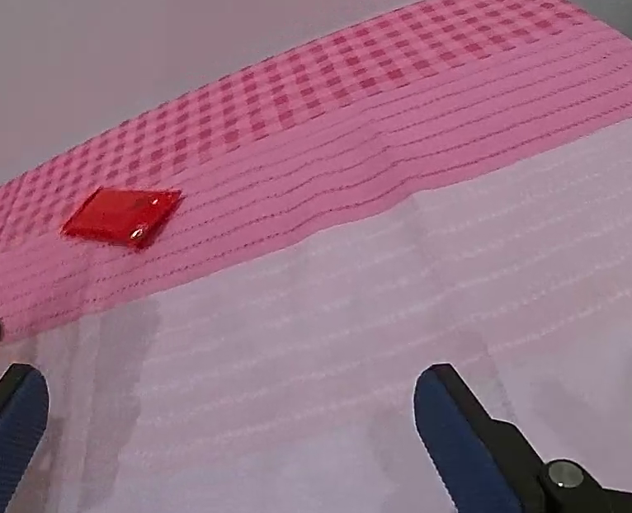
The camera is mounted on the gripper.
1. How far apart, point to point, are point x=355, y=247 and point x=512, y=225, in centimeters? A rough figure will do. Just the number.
9
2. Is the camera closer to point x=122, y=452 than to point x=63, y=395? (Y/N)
Y
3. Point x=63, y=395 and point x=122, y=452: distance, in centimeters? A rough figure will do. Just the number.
7
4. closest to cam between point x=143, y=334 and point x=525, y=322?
point x=525, y=322
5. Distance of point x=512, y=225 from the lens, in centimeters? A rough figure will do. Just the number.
27
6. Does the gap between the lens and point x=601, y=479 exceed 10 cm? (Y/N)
Y
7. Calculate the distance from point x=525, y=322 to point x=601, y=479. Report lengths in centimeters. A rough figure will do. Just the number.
9
